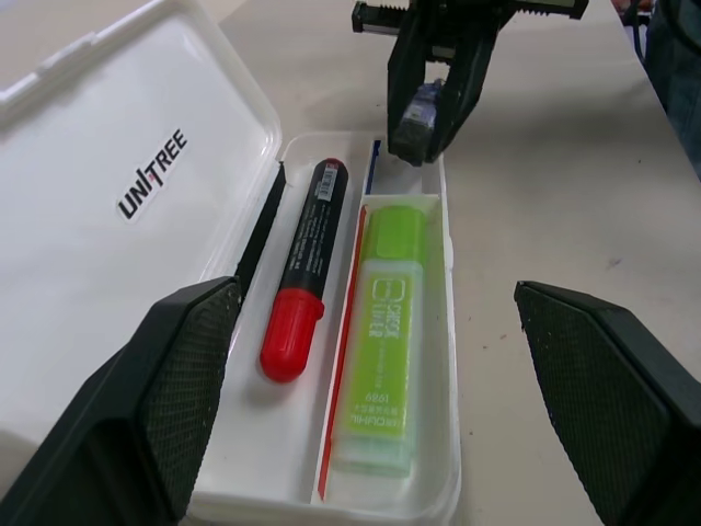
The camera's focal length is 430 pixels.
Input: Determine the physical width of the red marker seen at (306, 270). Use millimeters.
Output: 17 mm.
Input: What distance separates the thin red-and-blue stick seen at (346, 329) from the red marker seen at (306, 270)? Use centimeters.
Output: 3.1 cm.
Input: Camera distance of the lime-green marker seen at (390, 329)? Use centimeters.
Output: 15.0 cm.
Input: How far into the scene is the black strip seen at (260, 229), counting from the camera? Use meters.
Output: 0.207 m.
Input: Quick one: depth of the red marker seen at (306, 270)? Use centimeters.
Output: 17.4 cm.
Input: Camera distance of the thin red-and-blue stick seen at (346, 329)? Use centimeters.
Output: 16.0 cm.
